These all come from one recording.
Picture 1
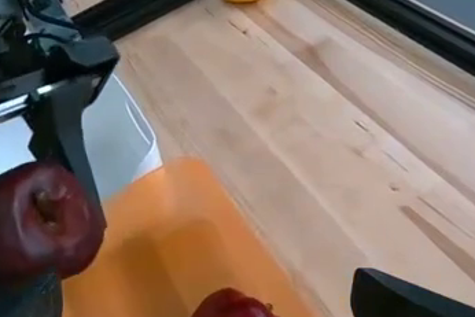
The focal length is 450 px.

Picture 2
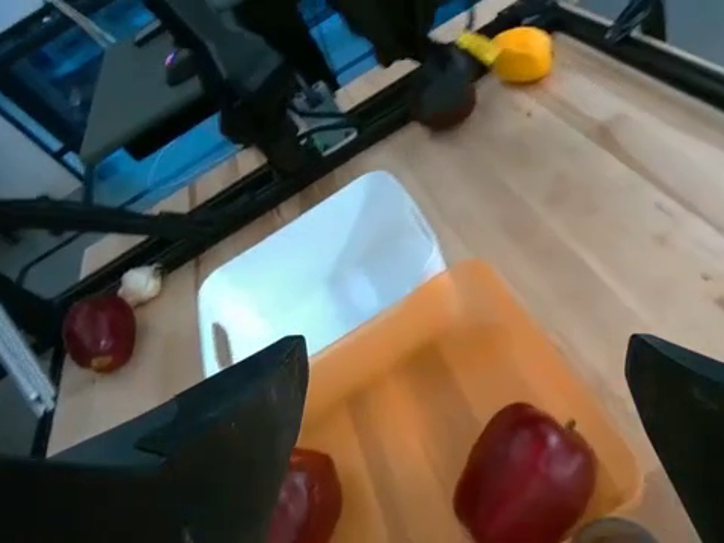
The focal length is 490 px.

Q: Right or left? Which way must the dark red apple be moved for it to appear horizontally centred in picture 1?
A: right
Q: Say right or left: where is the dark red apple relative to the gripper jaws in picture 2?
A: right
